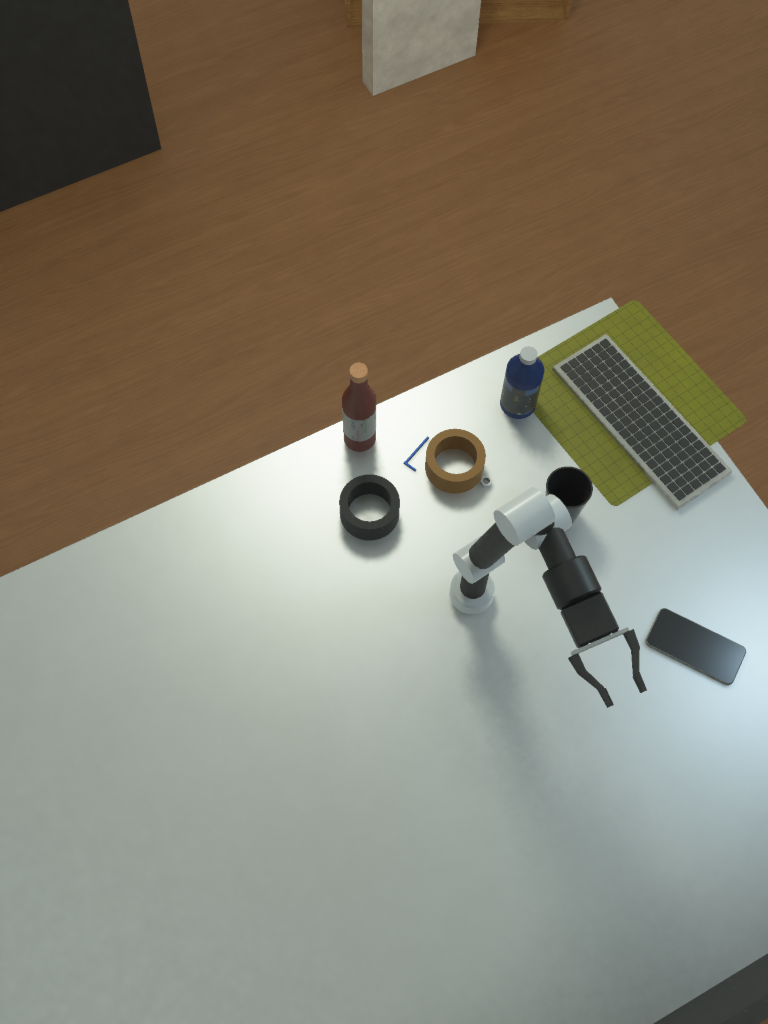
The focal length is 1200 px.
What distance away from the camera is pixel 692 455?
217.4 cm

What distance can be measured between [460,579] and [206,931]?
69.5 centimetres

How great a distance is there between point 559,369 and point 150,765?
1.026 metres

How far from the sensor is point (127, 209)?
11.481 ft

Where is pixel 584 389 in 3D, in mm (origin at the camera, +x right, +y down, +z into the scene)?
(372, -227, 2228)

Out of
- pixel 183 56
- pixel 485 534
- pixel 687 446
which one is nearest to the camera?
pixel 485 534

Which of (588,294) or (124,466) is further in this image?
(588,294)

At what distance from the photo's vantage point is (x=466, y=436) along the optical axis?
2149mm

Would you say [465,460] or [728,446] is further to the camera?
[728,446]

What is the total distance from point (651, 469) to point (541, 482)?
0.199 meters

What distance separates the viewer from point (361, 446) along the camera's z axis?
216.9 cm

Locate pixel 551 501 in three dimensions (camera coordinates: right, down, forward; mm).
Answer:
(243, -15, 1741)

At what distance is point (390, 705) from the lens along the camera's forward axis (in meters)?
1.986

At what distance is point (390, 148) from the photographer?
142.03 inches

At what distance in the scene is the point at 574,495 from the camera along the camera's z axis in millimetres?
2116

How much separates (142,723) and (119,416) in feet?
4.624

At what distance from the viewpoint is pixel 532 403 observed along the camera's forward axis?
2.181 metres

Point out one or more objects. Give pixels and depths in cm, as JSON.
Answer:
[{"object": "cup", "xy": [570, 488], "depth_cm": 210.9}]
